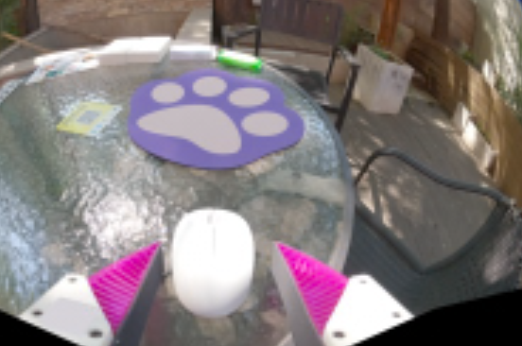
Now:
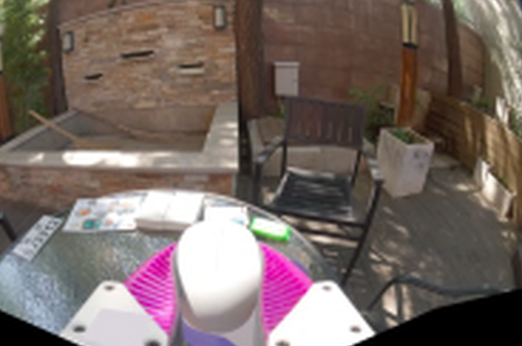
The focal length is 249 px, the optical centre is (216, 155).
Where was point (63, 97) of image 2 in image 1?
[36, 16]
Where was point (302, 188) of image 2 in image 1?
hidden
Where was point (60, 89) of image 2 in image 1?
[33, 8]
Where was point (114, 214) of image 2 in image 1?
[79, 62]
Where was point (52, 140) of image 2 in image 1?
[23, 55]
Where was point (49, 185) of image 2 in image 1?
hidden
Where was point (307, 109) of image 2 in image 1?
[283, 1]
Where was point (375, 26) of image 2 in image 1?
out of view
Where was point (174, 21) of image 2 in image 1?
out of view
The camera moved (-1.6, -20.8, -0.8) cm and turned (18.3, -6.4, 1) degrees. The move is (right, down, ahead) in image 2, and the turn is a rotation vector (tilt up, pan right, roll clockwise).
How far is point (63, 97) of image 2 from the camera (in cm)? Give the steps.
In image 1: (36, 16)
Lens distortion: too large to triangulate
Depth by eye: about 331.1 cm
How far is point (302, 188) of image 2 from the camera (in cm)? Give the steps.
In image 1: hidden, so can't triangulate
Depth by eye: about 125.6 cm
